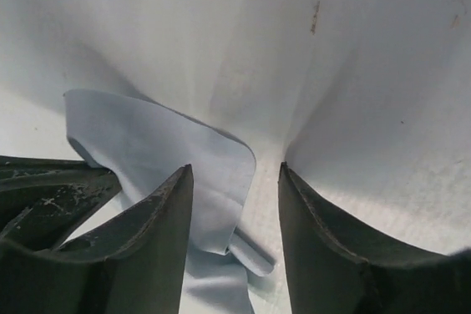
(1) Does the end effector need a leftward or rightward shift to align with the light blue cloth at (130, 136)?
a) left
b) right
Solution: a) left
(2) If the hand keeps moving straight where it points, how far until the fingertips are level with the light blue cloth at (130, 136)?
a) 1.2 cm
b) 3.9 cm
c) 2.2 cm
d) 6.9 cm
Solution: c) 2.2 cm
